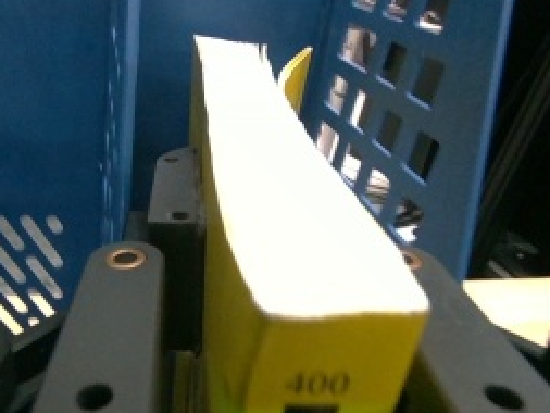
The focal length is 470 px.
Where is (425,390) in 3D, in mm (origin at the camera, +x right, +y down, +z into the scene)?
(18, 22, 61)

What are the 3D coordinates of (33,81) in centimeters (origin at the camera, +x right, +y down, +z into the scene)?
(-8.9, -4.6, 16.2)

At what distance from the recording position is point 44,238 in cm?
19.5

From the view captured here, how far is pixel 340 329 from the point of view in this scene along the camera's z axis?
0.182 ft

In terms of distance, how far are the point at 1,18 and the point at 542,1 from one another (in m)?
1.524

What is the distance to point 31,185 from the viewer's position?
18.1cm

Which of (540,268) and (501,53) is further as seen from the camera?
(540,268)

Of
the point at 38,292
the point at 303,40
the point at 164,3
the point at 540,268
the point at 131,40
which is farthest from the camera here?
the point at 540,268

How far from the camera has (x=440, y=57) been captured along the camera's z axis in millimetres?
128

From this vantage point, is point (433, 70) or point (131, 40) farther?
point (433, 70)

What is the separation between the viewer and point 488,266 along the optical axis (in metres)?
1.566

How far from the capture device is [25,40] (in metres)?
0.154

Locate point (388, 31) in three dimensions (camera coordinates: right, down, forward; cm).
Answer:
(3.4, -5.3, 14.9)

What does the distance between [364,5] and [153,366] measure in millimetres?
145

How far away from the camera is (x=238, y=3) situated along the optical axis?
0.174 metres

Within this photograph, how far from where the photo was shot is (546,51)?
1376mm

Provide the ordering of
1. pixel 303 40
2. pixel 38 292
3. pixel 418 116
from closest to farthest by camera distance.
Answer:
pixel 418 116, pixel 303 40, pixel 38 292

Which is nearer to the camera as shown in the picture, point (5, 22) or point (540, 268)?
point (5, 22)

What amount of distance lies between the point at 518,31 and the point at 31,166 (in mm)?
1538

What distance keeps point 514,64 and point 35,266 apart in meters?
1.560

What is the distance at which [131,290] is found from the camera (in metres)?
0.068

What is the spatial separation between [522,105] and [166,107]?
1.486 metres
